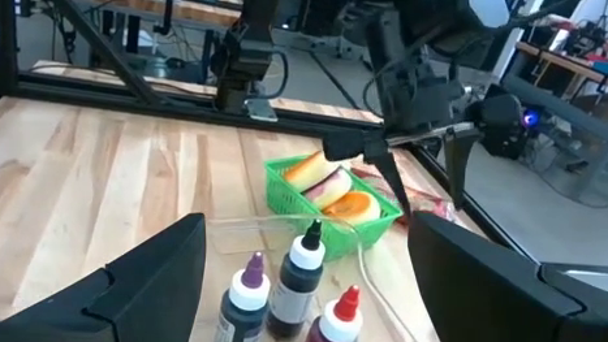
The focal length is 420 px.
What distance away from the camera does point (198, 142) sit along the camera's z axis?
66.4 cm

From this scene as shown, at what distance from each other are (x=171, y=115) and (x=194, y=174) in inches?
7.14

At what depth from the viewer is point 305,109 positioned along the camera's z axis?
88.9cm

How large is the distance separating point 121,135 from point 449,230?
2.000ft

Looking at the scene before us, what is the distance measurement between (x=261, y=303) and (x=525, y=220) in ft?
9.027

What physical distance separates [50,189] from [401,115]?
0.399 m

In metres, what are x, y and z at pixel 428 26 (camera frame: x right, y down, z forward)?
(0.112, -0.130, 0.386)

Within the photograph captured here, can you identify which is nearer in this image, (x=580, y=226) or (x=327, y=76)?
(x=580, y=226)

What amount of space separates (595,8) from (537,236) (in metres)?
2.446

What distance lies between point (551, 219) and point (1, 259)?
3042mm

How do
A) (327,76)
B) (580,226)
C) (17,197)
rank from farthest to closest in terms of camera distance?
(327,76)
(580,226)
(17,197)

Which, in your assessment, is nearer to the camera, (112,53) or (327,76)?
(112,53)

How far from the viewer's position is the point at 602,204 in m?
3.183

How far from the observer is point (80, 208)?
45.8cm

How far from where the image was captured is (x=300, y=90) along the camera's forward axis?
3.591 metres

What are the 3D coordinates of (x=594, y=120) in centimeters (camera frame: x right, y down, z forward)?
(203.5, -35.8, 307.9)

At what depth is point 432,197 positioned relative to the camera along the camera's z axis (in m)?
0.681

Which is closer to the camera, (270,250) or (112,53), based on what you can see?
(270,250)

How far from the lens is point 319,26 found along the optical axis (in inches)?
184.39

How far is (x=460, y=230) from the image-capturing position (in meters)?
0.093

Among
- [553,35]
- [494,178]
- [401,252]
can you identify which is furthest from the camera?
[553,35]

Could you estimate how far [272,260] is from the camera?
18.67 inches

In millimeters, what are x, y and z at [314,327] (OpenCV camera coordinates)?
(7, 110, 301)
